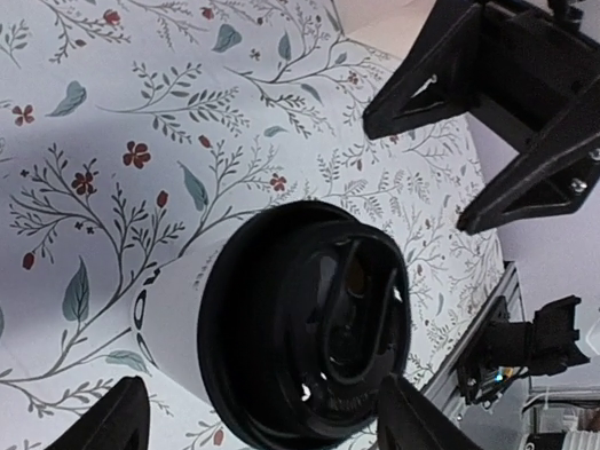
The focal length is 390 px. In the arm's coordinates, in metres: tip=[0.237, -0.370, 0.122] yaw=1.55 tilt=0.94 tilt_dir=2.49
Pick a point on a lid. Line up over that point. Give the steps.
Lid: pixel (302, 344)
Spot straight below the gripper: (246, 393)
Offset right in the picture ≈ 0.013 m
Offset up in the picture ≈ 0.013 m
Picture right, in the arm's axes = (cos(yaw), sin(yaw)) = (cos(1.55), sin(1.55)) = (0.021, 1.000)
Picture up, in the arm's axes = (-sin(yaw), cos(yaw)) = (-1.000, 0.021)
Move = offset right · picture right + offset up · picture up = 0.013 · (0.021, 1.000) + 0.013 · (-1.000, 0.021) = (-0.013, 0.013) m
New position = tip + move = (0.237, -0.370) + (-0.013, 0.013) = (0.224, -0.357) m
Length of the move = √((-0.013)² + 0.013²) = 0.018 m
Lined up to begin with (within 0.02 m)? 0.018 < 0.02, so yes
